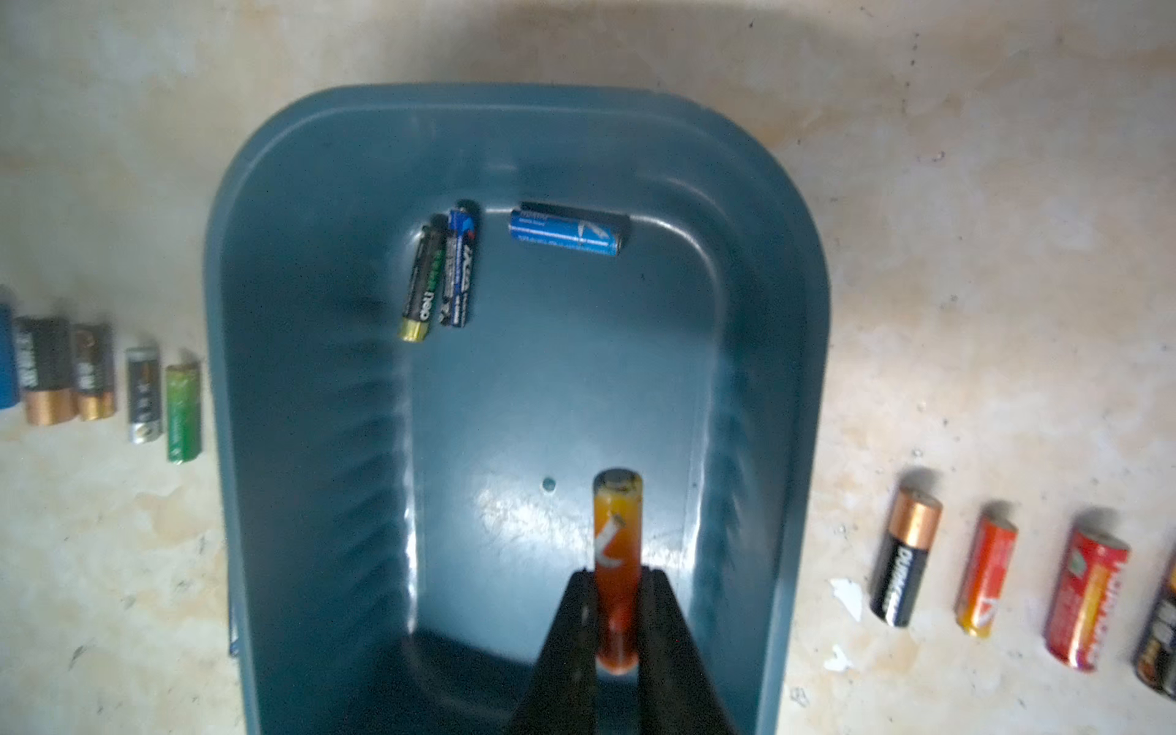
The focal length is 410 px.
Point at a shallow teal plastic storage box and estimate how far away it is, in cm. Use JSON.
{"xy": [810, 356], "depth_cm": 9.3}
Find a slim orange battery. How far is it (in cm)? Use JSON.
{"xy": [615, 530], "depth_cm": 8.3}
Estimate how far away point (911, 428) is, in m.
0.159
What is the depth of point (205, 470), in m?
0.201
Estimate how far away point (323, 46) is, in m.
0.162
